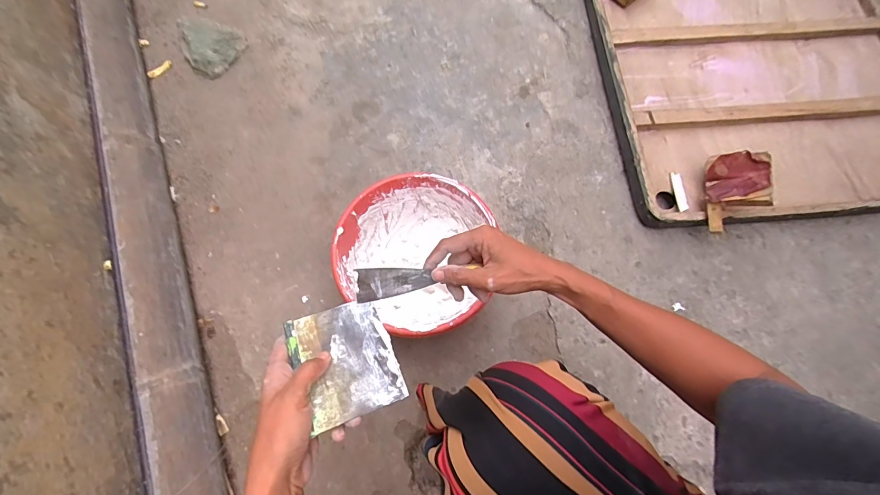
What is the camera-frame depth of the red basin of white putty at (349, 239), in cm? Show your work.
Opposite edges: (335, 228), (498, 227)
Real size parallel to the image plane ≈ 27.1 cm
Apparent size = sqrt((498 - 335)^2 + (228 - 227)^2) = 163 px
Focal length ≈ 390 px
Depth = focal length * real size / apparent size = 390 * 27.1 / 163 = 64.8 cm
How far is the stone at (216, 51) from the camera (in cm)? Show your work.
Opposite edges: (181, 45), (247, 45)
Real size parallel to the image plane ≈ 13.8 cm
Apparent size = 247 - 181 = 66 px
Depth = focal length * real size / apparent size = 390 * 13.8 / 66 = 81.5 cm
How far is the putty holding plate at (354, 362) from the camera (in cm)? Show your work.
Opposite edges: (327, 309), (359, 417)
Real size parallel to the image plane ≈ 10.4 cm
Apparent size = sqrt((359 - 327)^2 + (417 - 309)^2) = 113 px
Depth = focal length * real size / apparent size = 390 * 10.4 / 113 = 35.9 cm
